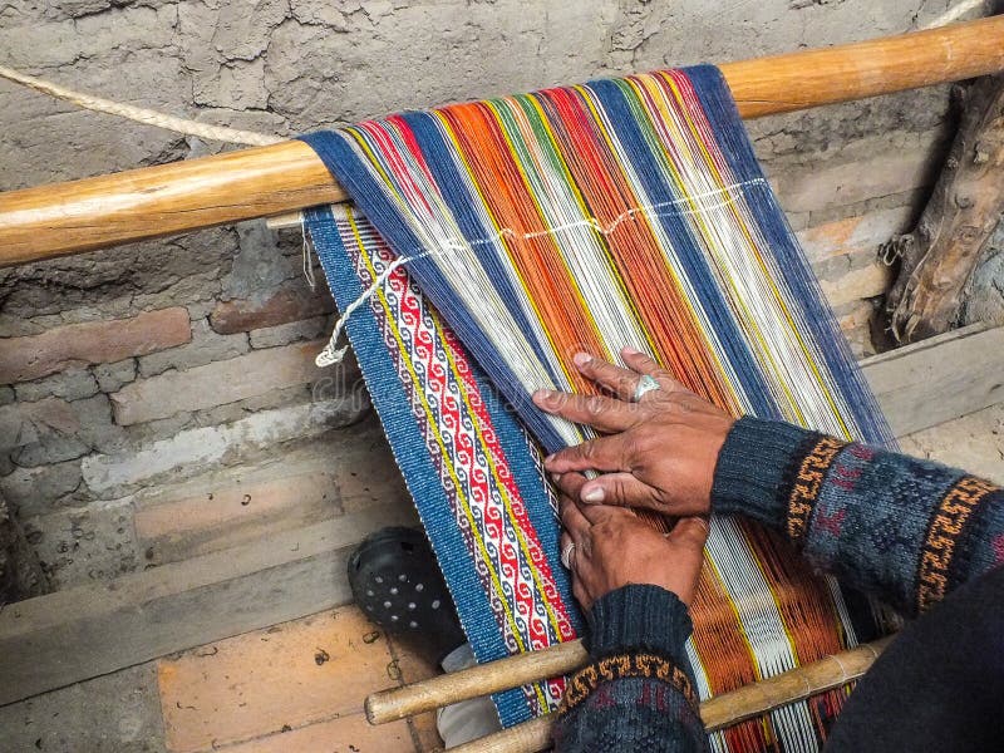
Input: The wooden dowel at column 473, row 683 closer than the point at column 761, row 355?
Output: Yes
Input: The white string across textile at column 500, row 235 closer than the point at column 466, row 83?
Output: Yes
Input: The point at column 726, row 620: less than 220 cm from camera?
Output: Yes
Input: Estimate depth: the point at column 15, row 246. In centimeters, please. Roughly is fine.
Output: 110 cm
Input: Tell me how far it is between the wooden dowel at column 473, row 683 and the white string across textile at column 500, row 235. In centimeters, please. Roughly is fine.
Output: 39 cm
